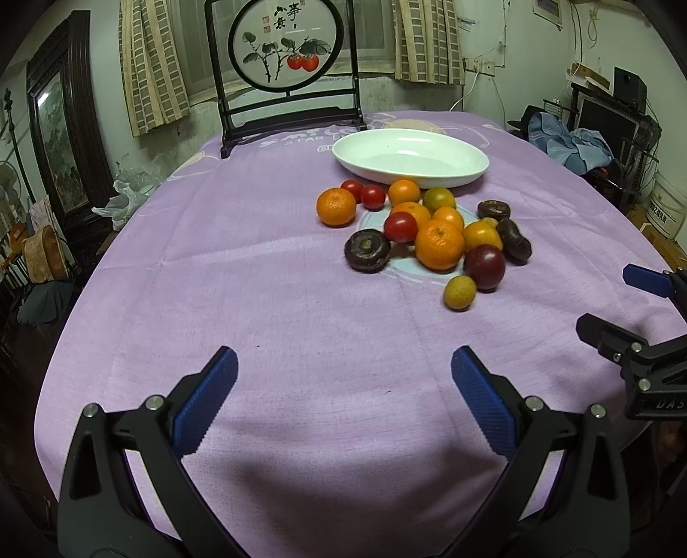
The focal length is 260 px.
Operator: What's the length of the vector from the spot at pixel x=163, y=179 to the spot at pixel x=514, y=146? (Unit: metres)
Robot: 1.485 m
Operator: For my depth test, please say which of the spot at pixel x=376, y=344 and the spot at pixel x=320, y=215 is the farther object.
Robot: The spot at pixel x=320, y=215
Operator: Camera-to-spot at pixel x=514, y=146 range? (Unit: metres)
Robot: 0.473 m
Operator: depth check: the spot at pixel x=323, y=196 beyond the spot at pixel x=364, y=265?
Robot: Yes
